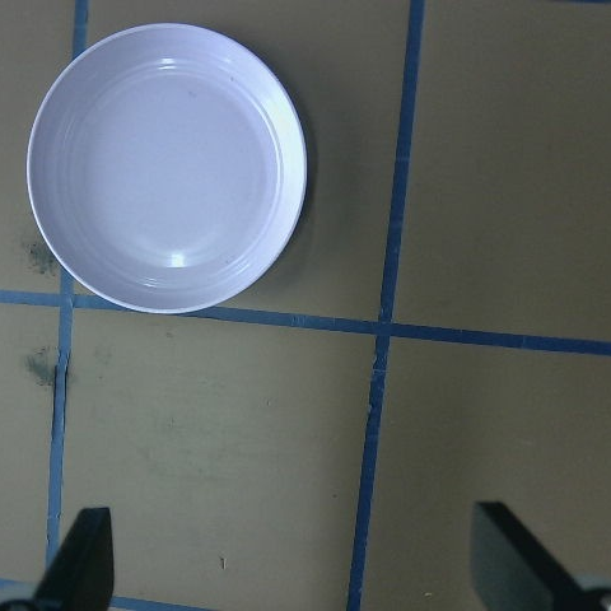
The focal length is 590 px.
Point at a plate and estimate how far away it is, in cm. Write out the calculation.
Position in the image: (166, 164)
Edges: (27, 168), (304, 168)
Size in pixels = 304 − 27 = 277 px
True size ≈ 19.6 cm
Distance from the camera = focal length × true size ÷ size in pixels = 590 × 19.6 ÷ 277 = 41.7 cm
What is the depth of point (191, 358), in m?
0.443
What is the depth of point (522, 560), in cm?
11.8
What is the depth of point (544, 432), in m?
0.420
